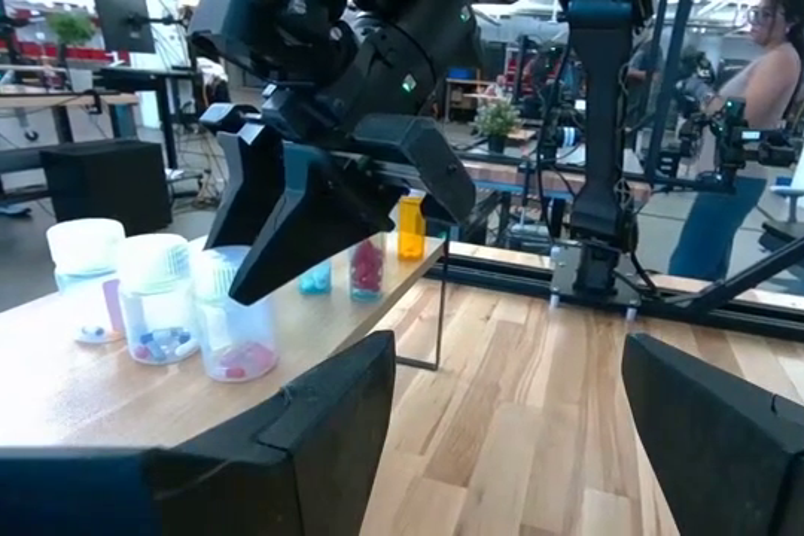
Suppose the white ribbed cap at x=215, y=262 gets towed away from the yellowish bottle at x=410, y=230. Which side of the white ribbed cap at x=215, y=262 is at the back, left or right?
A) left B) right
B) right
When passing the white ribbed cap at x=215, y=262 over to the yellowish bottle at x=410, y=230, does the object travel leftward in the photo?
A) no B) yes
A) no
Moving straight at a fixed speed, which of the yellowish bottle at x=410, y=230 or the white ribbed cap at x=215, y=262 would take the camera fewer seconds to touch?
A) the yellowish bottle B) the white ribbed cap
B) the white ribbed cap
